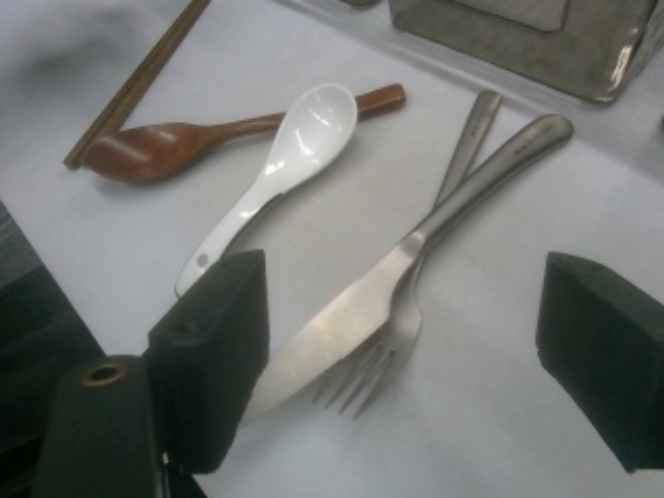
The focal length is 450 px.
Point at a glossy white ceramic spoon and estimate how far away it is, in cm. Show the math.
Location: (316, 129)
Edge pixels: (199, 245), (350, 94)
Span in the image = √((350 - 199)² + (245 - 94)²) = 214 px
Real span ≈ 10.8 cm
Distance = focal length · real span / span in the image = 450 · 10.8 / 214 = 22.7 cm
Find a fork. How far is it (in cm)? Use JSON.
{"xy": [370, 368], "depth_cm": 17.9}
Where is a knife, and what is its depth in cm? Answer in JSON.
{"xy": [351, 316], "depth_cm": 18.1}
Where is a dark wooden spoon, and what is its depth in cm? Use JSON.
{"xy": [142, 154], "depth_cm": 24.5}
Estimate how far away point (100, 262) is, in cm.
23.2
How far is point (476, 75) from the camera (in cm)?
26.0
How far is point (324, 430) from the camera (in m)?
0.173
